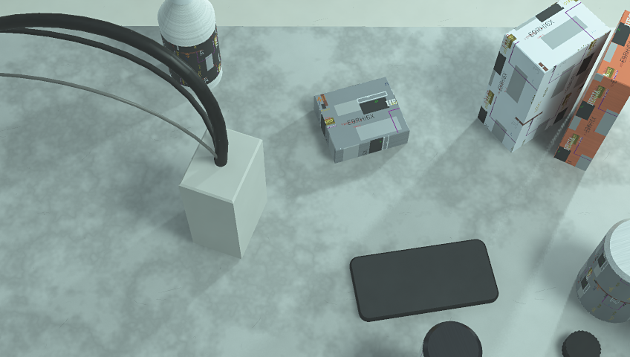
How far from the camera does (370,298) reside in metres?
0.926

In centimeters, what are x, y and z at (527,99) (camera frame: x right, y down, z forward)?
(22.7, -8.4, 93.3)

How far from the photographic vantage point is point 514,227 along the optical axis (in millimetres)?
977

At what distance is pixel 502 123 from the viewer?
3.293ft

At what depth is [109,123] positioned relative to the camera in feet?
3.397

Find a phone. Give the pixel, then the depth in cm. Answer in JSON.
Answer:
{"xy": [423, 280], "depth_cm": 93.7}

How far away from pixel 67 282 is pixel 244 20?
1.119m

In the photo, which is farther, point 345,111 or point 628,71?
point 345,111

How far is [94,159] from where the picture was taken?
3.319 feet

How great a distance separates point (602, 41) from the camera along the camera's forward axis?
36.16 inches

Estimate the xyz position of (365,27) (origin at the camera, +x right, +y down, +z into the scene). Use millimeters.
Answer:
(64, -190, 1108)

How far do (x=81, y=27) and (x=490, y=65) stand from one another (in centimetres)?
53.8

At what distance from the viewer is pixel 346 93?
1024mm

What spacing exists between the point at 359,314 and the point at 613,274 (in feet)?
0.849

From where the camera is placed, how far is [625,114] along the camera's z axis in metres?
1.051

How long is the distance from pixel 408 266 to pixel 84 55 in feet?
1.569

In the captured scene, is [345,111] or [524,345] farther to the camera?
[345,111]

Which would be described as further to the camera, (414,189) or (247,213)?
(414,189)
